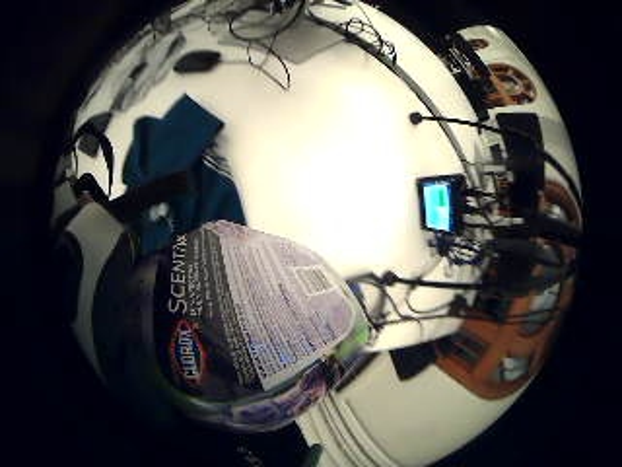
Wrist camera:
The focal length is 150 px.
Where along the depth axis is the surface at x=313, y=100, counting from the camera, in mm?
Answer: 219
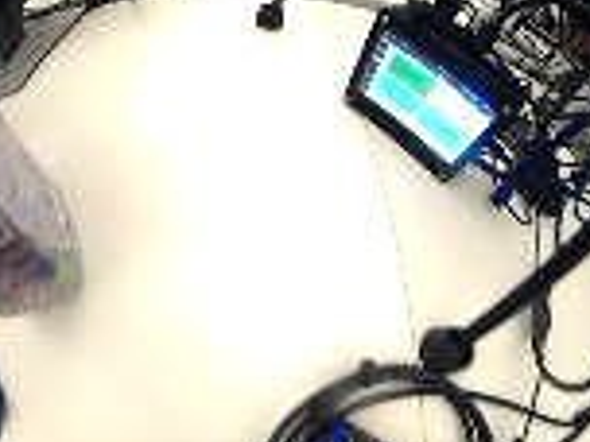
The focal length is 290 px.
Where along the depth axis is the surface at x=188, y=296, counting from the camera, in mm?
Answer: 184
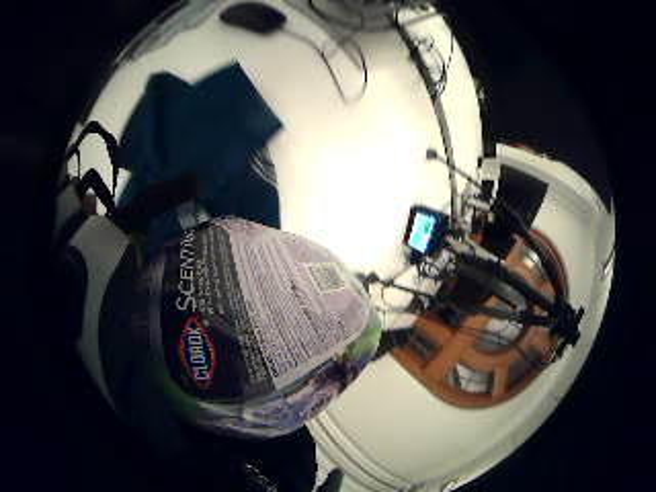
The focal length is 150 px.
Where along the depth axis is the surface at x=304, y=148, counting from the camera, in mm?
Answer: 220
